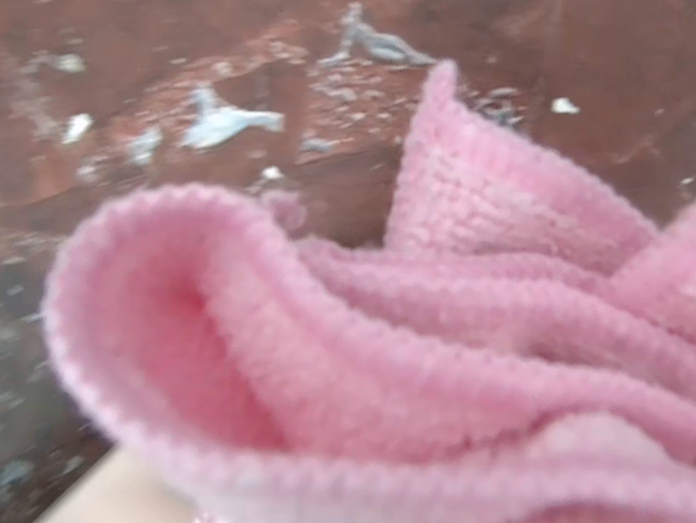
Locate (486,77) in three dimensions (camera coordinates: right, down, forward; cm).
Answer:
(3.4, -4.2, 13.3)

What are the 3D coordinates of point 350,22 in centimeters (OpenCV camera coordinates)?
(0.1, -5.4, 13.8)

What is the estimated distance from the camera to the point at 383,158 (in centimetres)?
14.5

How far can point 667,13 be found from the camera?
4.67 inches

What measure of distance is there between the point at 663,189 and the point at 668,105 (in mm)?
19

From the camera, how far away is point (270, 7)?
0.466 feet

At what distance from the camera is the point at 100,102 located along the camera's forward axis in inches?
6.31

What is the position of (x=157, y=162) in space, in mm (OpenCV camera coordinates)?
(-48, -25, 161)

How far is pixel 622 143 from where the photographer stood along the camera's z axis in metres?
0.129

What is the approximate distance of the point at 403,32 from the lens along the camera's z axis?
0.135m

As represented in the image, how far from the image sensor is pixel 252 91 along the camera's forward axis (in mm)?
149

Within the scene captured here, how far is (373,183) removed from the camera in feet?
0.486

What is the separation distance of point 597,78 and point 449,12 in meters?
0.038

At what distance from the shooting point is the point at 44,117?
0.542 ft

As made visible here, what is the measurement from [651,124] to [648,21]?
22 millimetres
